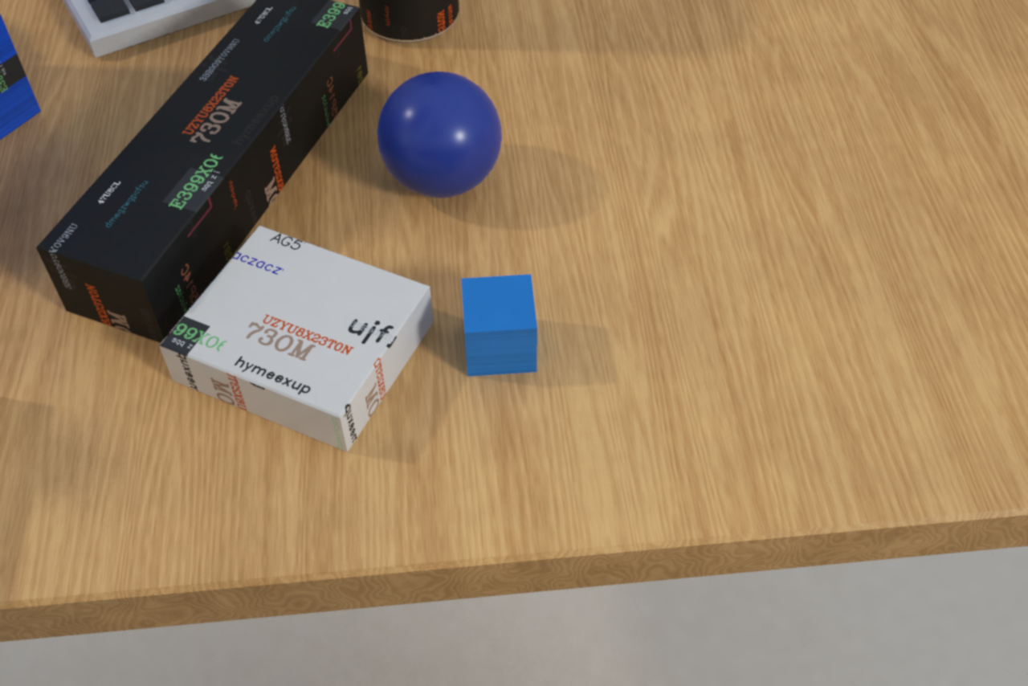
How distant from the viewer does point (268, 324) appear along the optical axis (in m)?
0.47

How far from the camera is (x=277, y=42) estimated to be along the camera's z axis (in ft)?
1.82

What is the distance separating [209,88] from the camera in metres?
0.54

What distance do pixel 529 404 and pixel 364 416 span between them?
2.63 inches

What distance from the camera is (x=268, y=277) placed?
0.48 meters

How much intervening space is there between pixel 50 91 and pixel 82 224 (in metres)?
0.15

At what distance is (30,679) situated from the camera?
139.4 centimetres

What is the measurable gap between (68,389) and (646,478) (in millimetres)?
239

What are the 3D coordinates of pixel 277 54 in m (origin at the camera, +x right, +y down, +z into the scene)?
(-0.111, -0.136, 0.550)

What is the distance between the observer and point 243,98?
0.53 metres

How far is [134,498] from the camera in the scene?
44.9 cm

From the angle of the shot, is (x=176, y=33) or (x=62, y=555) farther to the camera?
(x=176, y=33)

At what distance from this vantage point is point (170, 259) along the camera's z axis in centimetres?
47.8

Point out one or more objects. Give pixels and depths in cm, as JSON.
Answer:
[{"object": "ball", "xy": [439, 134], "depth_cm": 50.6}]

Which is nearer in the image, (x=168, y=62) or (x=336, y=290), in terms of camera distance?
(x=336, y=290)

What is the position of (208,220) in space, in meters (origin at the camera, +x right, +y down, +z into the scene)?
(-0.130, -0.052, 0.497)

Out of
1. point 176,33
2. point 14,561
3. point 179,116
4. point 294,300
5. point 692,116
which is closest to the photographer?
point 14,561

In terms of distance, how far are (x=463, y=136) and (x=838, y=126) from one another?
0.20 meters
